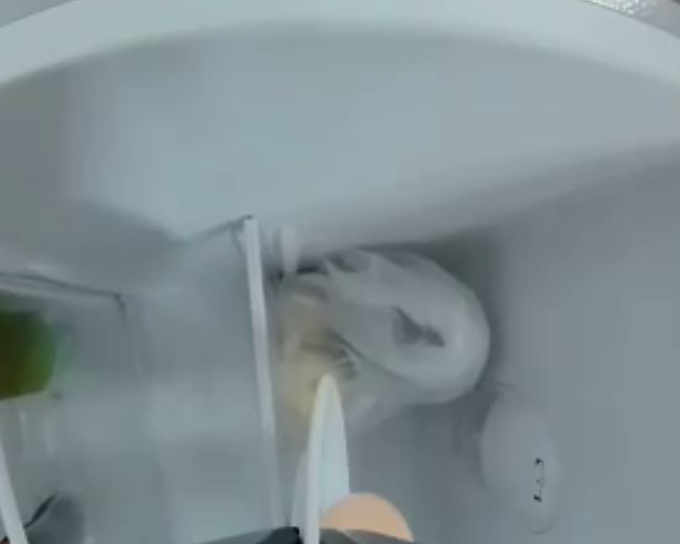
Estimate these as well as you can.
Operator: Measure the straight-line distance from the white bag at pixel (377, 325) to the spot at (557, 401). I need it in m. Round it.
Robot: ~0.16 meters
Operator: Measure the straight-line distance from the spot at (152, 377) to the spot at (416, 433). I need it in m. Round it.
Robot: ~0.36 meters
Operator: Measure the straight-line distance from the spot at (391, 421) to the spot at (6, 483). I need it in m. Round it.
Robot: ~0.42 meters
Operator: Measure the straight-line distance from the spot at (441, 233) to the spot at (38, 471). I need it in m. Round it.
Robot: ~0.58 meters
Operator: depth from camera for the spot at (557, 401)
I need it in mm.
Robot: It's roughly 246 millimeters from the lens.
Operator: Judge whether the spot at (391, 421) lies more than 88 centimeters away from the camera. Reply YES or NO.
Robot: NO
